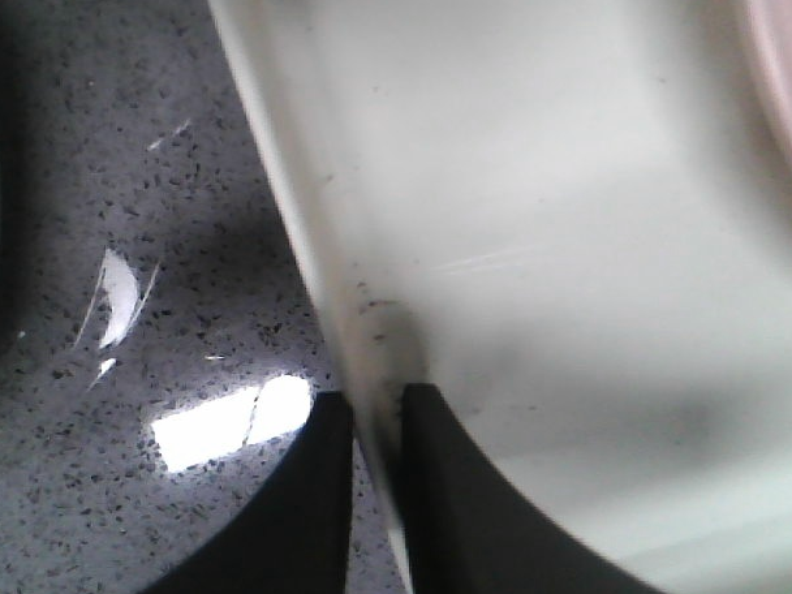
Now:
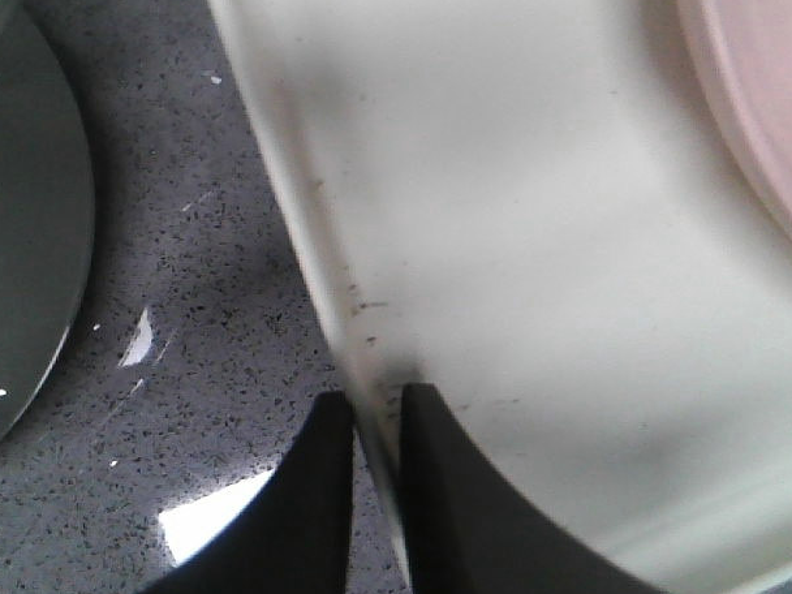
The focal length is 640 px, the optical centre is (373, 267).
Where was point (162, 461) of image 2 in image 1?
[118, 517]
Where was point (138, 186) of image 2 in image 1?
[71, 135]
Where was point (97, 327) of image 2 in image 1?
[20, 337]
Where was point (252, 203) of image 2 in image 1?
[238, 165]
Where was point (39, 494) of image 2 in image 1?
out of view
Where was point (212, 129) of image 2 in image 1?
[179, 50]
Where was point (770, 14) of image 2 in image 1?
out of view
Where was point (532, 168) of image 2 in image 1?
out of view
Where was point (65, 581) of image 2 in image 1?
out of view
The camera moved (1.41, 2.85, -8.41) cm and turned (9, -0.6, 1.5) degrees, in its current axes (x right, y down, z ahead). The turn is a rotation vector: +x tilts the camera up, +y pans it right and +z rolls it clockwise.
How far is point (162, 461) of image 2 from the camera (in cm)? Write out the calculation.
In image 1: (118, 517)
Lens distortion: small
With the camera's turn undone = (118, 517) rotated by (-9, 0.6, -1.5) degrees = (114, 647)
Parallax in y = 647 − 461 = 186 px
Pixels from centre = 647 − 267 = 380 px
Depth = (focal length × move down − pixels from centre × move ahead) / parallax = (640 × 2.85 − 380 × (-8.41)) / 186 = (1824 − (-3195.8)) / 186 = 5019.8 / 186 = 27.0 cm
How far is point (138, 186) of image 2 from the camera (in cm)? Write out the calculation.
In image 1: (71, 135)
Lens distortion: small
With the camera's turn undone = (71, 135) rotated by (-9, 0.6, -1.5) degrees = (83, 245)
Parallax in y = 245 − 186 = 59 px
Pixels from centre = 245 − 267 = -22 px
Depth = (focal length × move down − pixels from centre × move ahead) / parallax = (640 × 2.85 − (-22) × (-8.41)) / 59 = (1824 − 185.02) / 59 = 1638.98 / 59 = 27.8 cm
